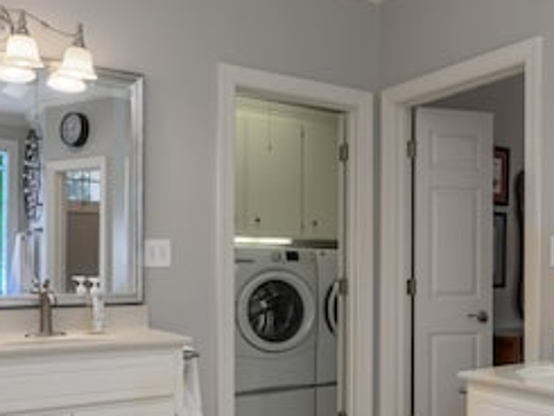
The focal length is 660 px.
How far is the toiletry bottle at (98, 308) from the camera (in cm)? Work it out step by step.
Edges: (95, 278), (99, 333)
Actual span ≈ 22.3 cm
Span in pixels = √((99 − 95)² + (333 − 278)²) = 55 px
Distance = focal length × actual span ÷ span in pixels = 660 × 22.3 ÷ 55 = 267.6 cm
